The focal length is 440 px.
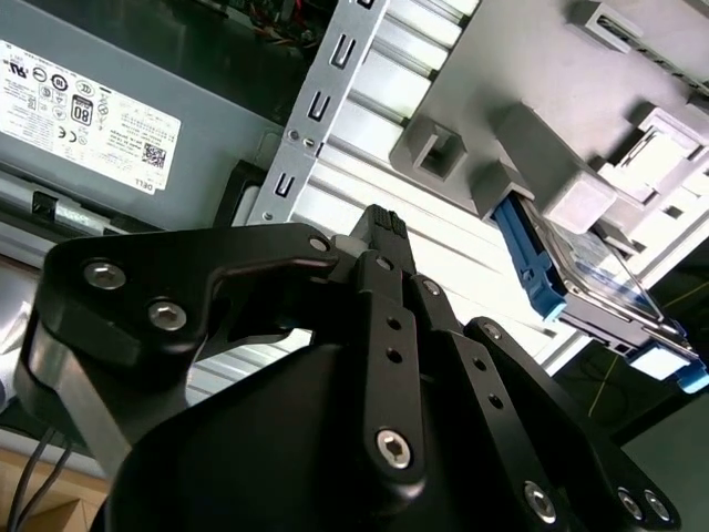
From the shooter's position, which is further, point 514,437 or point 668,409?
point 668,409

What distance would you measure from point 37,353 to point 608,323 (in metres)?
0.260

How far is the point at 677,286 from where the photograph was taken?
1.315 m

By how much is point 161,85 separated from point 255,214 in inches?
2.61

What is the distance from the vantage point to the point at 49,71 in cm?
18.3

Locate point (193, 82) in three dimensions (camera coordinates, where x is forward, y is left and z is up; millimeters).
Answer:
(184, 67, 76)

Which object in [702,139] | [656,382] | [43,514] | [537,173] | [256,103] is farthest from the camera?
[656,382]

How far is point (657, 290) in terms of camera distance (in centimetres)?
132.8

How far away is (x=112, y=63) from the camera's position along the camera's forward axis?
0.592 ft

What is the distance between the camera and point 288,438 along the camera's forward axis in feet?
0.221

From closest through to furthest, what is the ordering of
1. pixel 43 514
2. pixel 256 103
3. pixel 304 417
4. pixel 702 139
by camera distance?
pixel 304 417 → pixel 256 103 → pixel 702 139 → pixel 43 514

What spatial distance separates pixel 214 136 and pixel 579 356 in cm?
159.1

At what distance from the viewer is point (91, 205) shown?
215 mm

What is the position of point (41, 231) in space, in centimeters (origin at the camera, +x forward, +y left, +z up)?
(21.5, 15.4, 1.6)

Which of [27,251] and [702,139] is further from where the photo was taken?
[27,251]

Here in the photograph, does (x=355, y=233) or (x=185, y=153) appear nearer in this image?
(x=355, y=233)

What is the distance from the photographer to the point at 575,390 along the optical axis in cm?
158.2

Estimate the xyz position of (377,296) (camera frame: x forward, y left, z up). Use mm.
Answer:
(101, -6, -8)

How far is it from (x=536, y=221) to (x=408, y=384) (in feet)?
0.811

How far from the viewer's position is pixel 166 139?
0.645 ft

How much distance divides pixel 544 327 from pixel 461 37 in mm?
292

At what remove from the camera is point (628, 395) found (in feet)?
5.197

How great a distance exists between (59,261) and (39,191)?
0.171 meters
